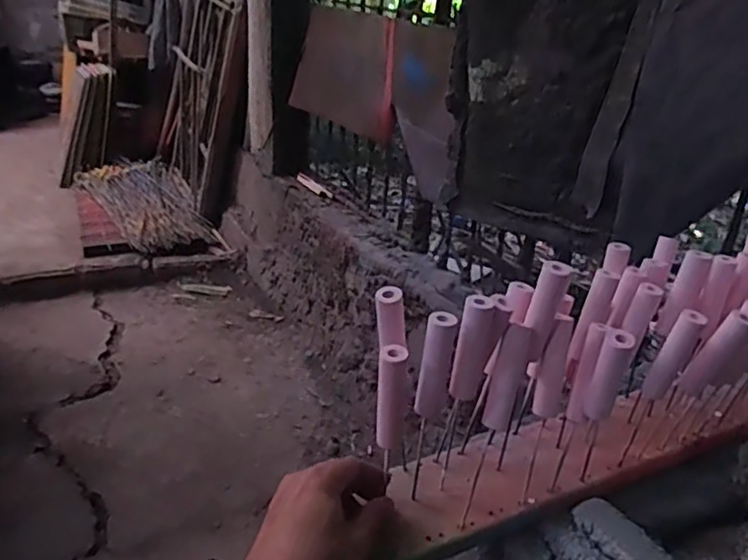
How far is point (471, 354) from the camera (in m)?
0.440
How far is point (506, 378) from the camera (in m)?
0.447
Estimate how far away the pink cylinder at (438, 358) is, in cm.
44.0
